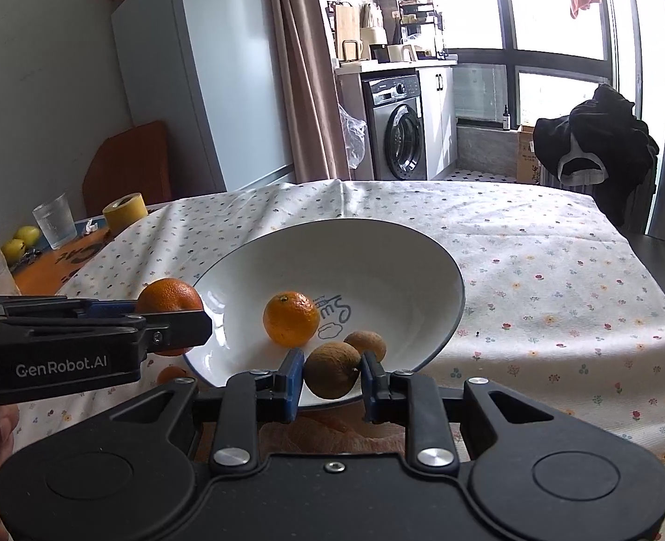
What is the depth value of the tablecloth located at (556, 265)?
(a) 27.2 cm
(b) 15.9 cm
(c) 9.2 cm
(a) 27.2 cm
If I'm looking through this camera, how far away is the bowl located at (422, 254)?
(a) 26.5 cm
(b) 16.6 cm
(a) 26.5 cm
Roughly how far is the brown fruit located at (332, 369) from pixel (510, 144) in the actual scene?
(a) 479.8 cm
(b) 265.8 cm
(b) 265.8 cm
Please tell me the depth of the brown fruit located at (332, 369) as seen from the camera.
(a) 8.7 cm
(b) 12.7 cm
(b) 12.7 cm
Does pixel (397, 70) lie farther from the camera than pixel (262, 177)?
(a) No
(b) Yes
(b) Yes
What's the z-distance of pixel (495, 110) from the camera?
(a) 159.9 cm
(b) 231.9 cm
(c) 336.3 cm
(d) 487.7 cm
(b) 231.9 cm
